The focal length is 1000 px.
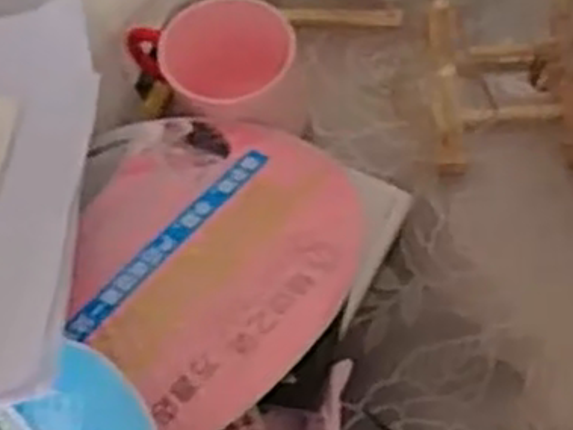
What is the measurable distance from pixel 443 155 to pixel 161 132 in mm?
185

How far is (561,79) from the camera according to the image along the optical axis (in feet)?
2.240

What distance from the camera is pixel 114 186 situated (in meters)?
0.614

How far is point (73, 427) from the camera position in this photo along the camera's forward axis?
514 mm

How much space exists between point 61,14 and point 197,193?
0.162 metres

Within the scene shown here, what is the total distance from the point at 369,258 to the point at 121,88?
0.196 metres

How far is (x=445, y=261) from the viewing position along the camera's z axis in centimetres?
66.6

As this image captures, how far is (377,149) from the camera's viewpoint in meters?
0.719

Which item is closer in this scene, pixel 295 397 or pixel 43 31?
pixel 295 397

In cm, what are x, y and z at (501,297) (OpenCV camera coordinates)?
(14.1, 5.4, 64.8)

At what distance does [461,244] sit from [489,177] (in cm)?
5.7

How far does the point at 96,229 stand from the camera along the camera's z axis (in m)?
0.596

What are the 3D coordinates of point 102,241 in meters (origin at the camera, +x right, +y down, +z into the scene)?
(-0.099, 0.015, 0.591)

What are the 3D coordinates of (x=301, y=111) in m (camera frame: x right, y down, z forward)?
(0.012, -0.073, 0.727)

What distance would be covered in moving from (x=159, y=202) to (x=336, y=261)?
0.109 meters

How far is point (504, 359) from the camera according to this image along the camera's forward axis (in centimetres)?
62.5

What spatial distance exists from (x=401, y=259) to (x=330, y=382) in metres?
0.102

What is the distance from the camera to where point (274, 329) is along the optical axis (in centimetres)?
55.8

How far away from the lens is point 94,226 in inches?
23.50

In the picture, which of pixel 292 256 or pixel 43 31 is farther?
pixel 43 31
